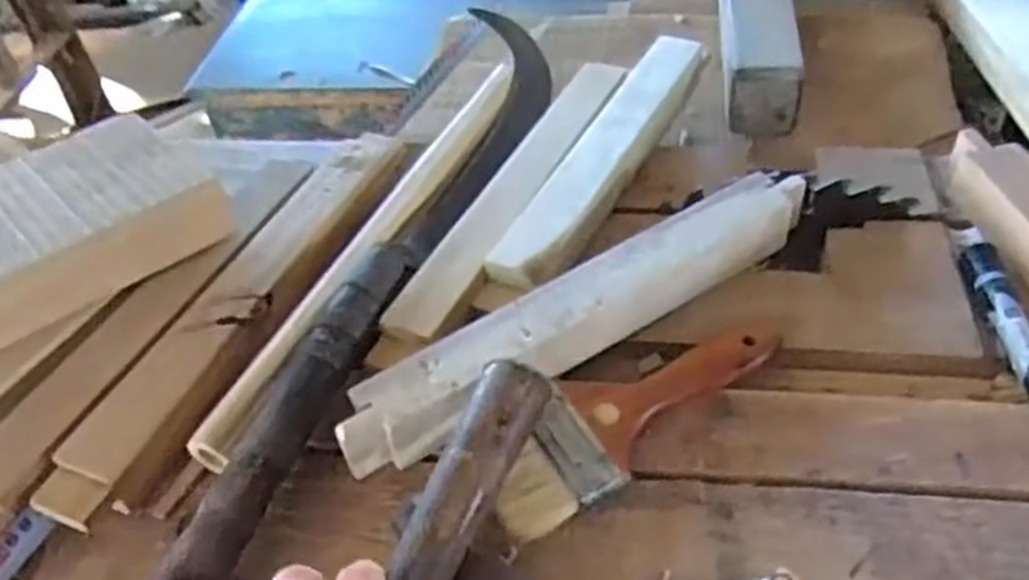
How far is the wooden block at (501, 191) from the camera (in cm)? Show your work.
Edge pixels: (617, 65), (401, 336)
Physical size ≈ 23.0 cm
Size in pixels = sqrt((617 - 401)^2 + (336 - 65)^2) = 347 px
Focal length ≈ 860 px
Depth = focal length * physical size / size in pixels = 860 * 23.0 / 347 = 57.0 cm
